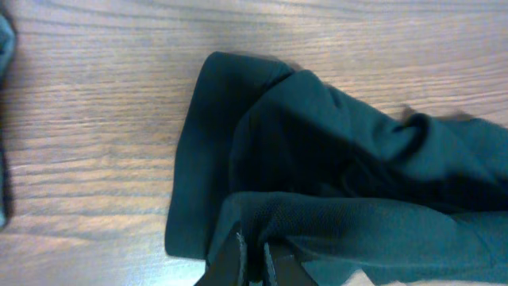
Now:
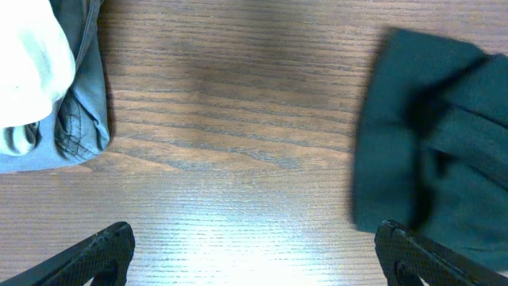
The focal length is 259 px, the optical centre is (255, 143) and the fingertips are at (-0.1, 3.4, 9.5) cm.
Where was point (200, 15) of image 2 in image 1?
[105, 81]
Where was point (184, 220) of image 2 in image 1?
out of view
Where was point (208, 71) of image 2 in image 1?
[116, 134]
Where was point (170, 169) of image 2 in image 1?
[79, 242]
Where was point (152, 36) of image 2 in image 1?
[55, 107]
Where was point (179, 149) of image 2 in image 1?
[88, 219]
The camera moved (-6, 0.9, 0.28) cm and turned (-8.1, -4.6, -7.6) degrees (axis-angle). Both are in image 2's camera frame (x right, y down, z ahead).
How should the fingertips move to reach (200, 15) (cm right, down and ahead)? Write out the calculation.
In image 1: (105, 81)
Lens distortion: small
Without the rotation = (105, 81) rotated by (8.1, 4.6, 7.6) degrees = (137, 26)
Parallax in x = 137 − 200 = -63 px
Pixels from centre = 137 − 255 = -118 px
Depth = (focal length × move right − pixels from centre × move ahead) ÷ parallax = (259 × (-6) − (-118) × 0.28) ÷ (-63) = (-1554 − (-33.04)) ÷ (-63) = -1520.96 ÷ (-63) = 24.1 cm
Right of the camera = (x − centre x) × depth ÷ focal length = (200 − 255) × 24.1 ÷ 259 = -5.1 cm
Down from the camera = (y − centre y) × depth ÷ focal length = (15 − 143) × 24.1 ÷ 259 = -11.9 cm
From the fingertips = (right, down, depth) − fingertips = (-5.1, -11.9, 24.1) − (-0.1, 3.4, 9.5) = (-5.0, -15.3, 14.6) cm
Between the fingers? no
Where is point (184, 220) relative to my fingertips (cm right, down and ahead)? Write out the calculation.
In image 1: out of view, so can't triangulate
Depth by eye ≈ 22.5 cm
Right of the camera = (x − centre x) × depth ÷ focal length = (184 − 255) × 22.5 ÷ 259 = -6.2 cm
Down from the camera = (y − centre y) × depth ÷ focal length = (220 − 143) × 22.5 ÷ 259 = 6.7 cm
From the fingertips = (right, down, depth) − fingertips = (-6.2, 6.7, 22.5) − (-0.1, 3.4, 9.5) = (-6.1, 3.3, 13.0) cm
Between the fingers? no
